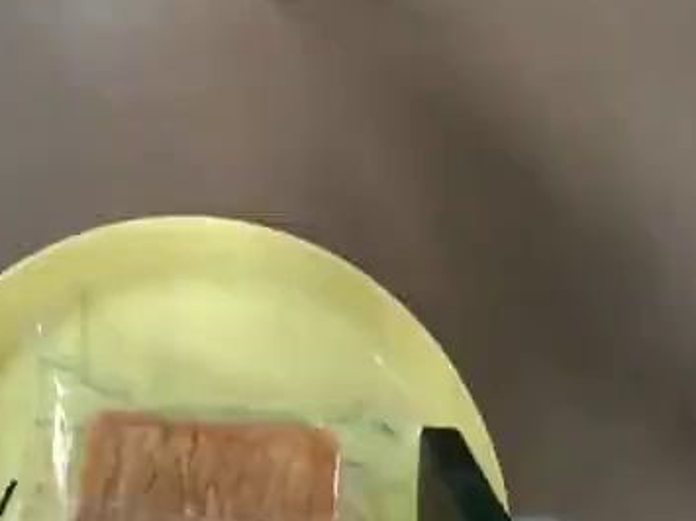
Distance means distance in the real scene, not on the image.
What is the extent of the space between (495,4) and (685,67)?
0.276 feet

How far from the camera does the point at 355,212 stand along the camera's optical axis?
0.918 feet

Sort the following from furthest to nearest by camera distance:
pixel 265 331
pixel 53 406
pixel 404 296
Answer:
pixel 404 296 → pixel 265 331 → pixel 53 406

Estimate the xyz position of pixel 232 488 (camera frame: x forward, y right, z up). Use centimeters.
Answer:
(22.1, -3.4, -6.5)

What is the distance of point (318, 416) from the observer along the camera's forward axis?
246 mm

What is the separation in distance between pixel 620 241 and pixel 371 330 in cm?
10.9

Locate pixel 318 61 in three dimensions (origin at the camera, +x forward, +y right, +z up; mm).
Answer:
(299, -12, 79)

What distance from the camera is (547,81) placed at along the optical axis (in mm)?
319

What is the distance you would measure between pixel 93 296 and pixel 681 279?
212 millimetres

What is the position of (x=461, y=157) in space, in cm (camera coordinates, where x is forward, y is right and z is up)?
(29.8, 4.3, 4.0)

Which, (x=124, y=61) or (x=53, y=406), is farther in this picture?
(x=124, y=61)

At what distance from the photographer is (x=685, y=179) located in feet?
1.039

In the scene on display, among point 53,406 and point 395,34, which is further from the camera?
point 395,34

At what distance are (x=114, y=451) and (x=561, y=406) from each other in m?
0.148

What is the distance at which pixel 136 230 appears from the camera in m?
0.241

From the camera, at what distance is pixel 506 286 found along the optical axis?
0.283 m

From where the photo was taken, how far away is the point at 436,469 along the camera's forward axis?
0.131 meters

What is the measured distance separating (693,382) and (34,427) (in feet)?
0.727

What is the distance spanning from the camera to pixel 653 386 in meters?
0.282

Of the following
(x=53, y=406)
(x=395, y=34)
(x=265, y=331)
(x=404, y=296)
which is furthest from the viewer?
(x=395, y=34)

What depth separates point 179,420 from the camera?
0.227 metres

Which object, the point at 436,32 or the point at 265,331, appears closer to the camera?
the point at 265,331
